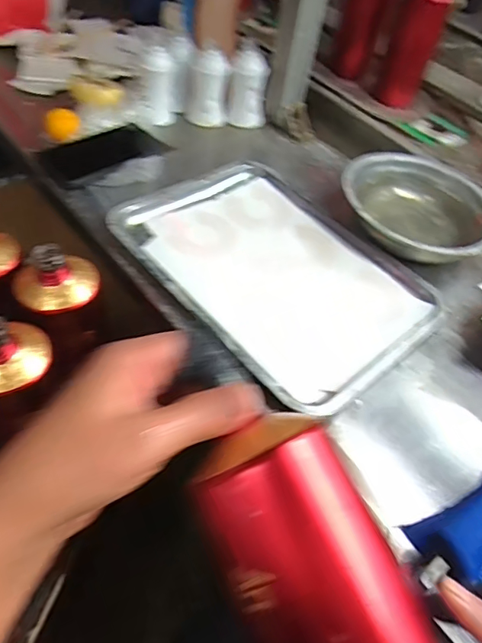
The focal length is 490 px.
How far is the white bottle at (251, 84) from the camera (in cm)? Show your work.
Opposite edges: (253, 41), (244, 129)
True span: about 14.0 cm
Apparent span = sqrt((253 - 244)^2 + (129 - 41)^2) = 88 px
Depth = focal length * true span / apparent span = 490 * 14.0 / 88 = 78.0 cm
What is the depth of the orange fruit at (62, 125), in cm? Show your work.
Opposite edges: (43, 125), (81, 125)
True span: about 5.1 cm
Apparent span = 81 - 43 = 38 px
Depth = focal length * true span / apparent span = 490 * 5.1 / 38 = 65.8 cm
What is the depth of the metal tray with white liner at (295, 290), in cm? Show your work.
Opposite edges: (183, 182), (379, 379)
True span: about 32.2 cm
Apparent span = sqrt((379 - 183)^2 + (379 - 182)^2) = 278 px
Depth = focal length * true span / apparent span = 490 * 32.2 / 278 = 56.8 cm
